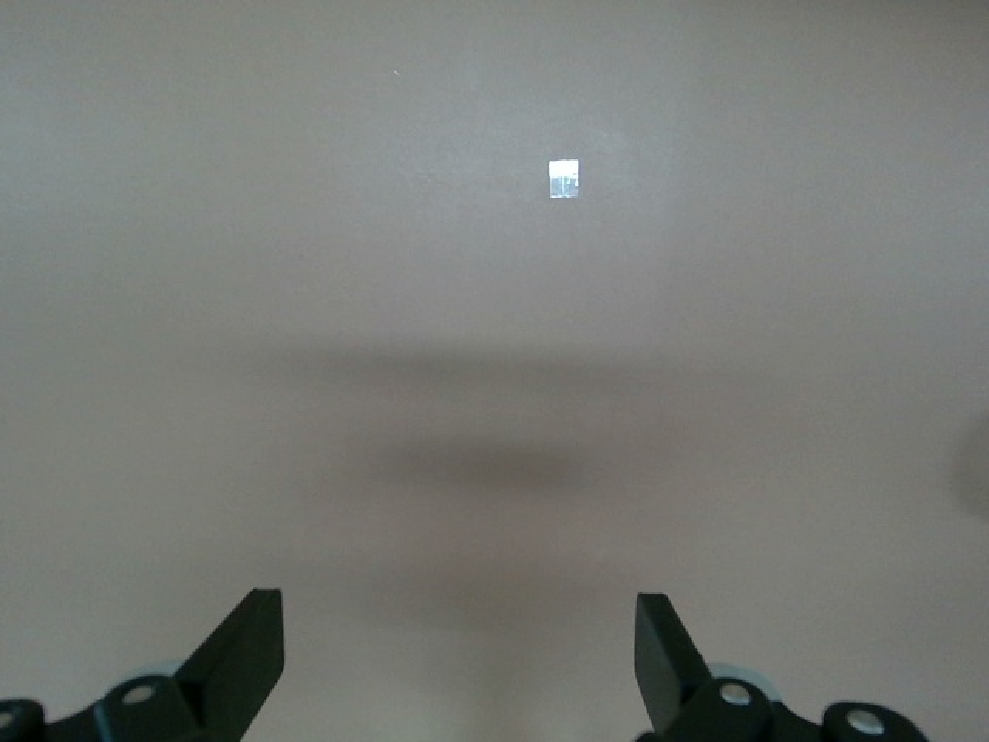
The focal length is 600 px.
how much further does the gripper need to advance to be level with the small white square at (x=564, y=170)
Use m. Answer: about 0.360 meters
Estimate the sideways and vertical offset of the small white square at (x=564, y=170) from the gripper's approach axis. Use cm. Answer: right 6.5 centimeters and up 20.6 centimeters
